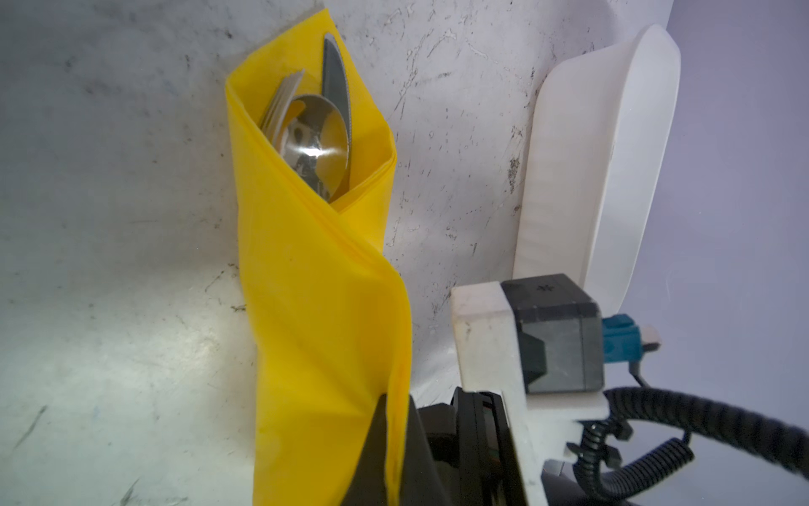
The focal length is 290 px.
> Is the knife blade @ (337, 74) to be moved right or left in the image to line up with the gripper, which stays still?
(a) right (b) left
a
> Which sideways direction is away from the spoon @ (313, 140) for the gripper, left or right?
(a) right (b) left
a
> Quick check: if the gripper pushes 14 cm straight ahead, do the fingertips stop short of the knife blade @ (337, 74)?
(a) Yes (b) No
b
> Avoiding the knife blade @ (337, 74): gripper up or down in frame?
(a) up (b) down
b
